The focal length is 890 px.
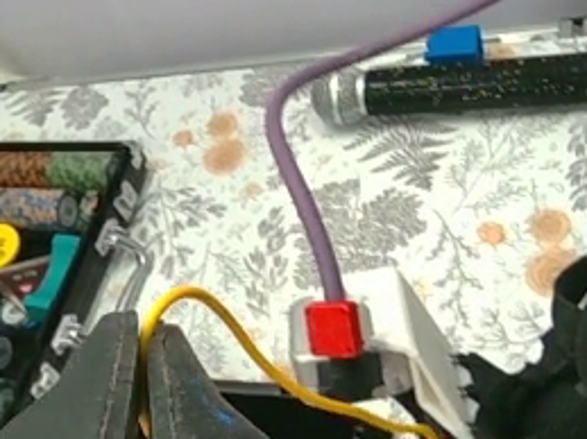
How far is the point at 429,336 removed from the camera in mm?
349

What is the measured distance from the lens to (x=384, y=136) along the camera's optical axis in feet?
2.50

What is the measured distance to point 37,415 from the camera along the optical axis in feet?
0.31

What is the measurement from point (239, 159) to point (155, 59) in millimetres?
215

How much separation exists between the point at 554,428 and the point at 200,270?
441mm

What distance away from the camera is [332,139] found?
77.7 centimetres

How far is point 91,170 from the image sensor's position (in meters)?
0.78

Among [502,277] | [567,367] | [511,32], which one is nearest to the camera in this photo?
[567,367]

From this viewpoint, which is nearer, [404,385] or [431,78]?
[404,385]

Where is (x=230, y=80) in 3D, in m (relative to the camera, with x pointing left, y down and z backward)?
(0.063, -0.135, -0.863)

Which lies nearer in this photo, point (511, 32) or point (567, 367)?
point (567, 367)

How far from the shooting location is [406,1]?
0.82 m

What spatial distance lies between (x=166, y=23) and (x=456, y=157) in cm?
34.3

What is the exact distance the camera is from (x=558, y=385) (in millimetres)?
328

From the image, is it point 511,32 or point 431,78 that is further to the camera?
point 511,32

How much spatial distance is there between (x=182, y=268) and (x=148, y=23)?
0.989 ft

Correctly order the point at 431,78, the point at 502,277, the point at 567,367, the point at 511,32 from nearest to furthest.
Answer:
the point at 567,367
the point at 502,277
the point at 431,78
the point at 511,32

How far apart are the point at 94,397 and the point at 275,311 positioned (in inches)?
23.01

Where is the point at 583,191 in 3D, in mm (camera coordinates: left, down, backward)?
(-204, -20, -676)

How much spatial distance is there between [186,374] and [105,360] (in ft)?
0.04

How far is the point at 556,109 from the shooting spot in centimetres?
72.7

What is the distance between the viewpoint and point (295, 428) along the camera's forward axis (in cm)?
58.2

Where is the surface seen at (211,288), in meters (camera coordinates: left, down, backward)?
(0.067, 0.056, -0.715)
